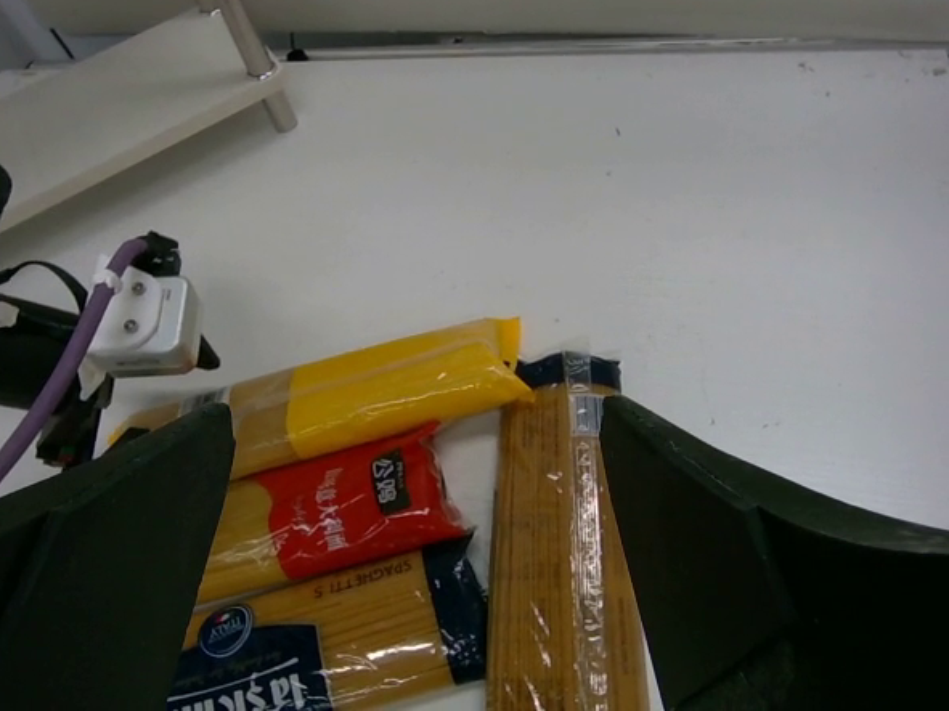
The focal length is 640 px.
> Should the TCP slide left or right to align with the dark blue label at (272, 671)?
Left, that's it.
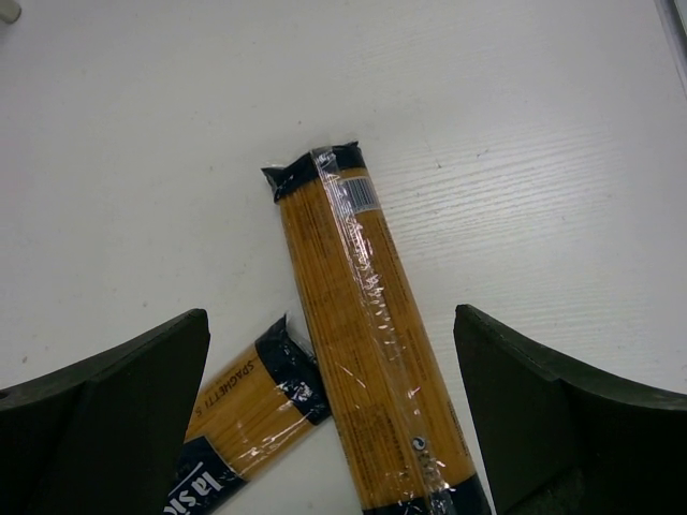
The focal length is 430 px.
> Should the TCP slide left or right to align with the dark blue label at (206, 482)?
Left, that's it.
